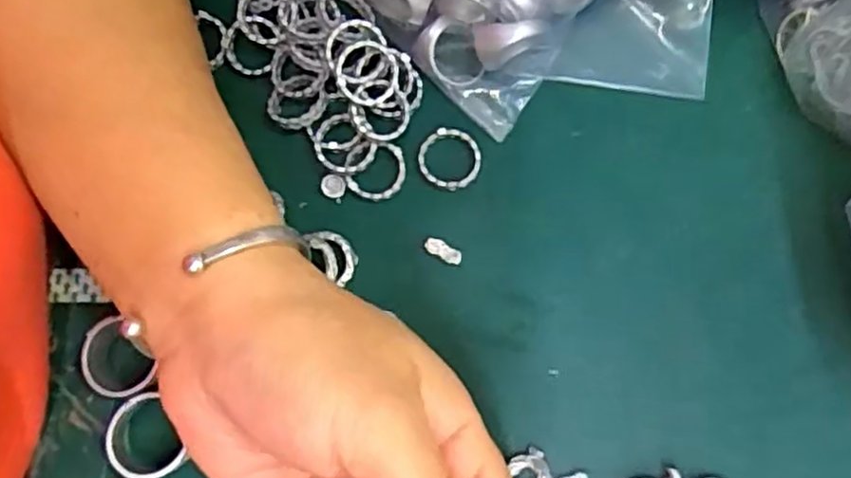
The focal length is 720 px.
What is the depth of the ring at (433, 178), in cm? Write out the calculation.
Edge pixels: (417, 159), (482, 159)
True size ≈ 2.5 cm
Apparent size = 482 - 417 = 65 px
Distance from the camera = focal length * true size / apparent size = 720 * 2.5 / 65 = 27.7 cm
